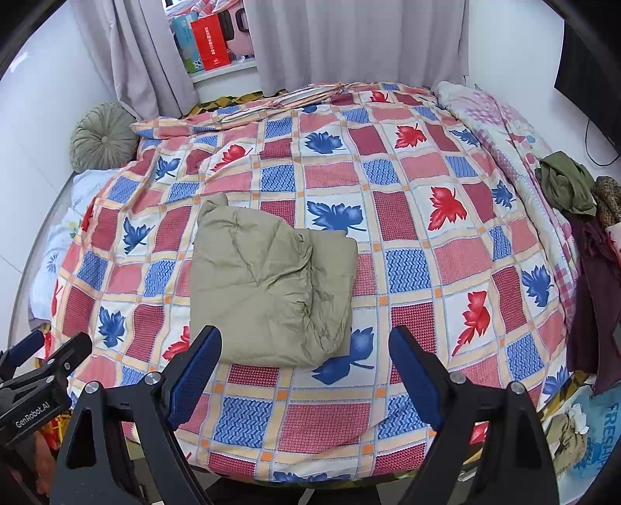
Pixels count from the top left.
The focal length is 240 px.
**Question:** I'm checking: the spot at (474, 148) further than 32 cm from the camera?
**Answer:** yes

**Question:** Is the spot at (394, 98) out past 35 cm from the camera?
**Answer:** yes

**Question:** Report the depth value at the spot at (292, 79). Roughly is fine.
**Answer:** Depth: 81 cm.

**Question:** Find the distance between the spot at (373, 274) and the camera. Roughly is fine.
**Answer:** It's about 48 cm away.

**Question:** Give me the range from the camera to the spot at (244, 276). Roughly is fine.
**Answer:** That's 39 cm.

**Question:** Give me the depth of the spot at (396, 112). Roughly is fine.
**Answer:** Depth: 71 cm.

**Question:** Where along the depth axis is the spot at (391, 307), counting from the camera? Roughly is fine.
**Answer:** Maybe 45 cm.

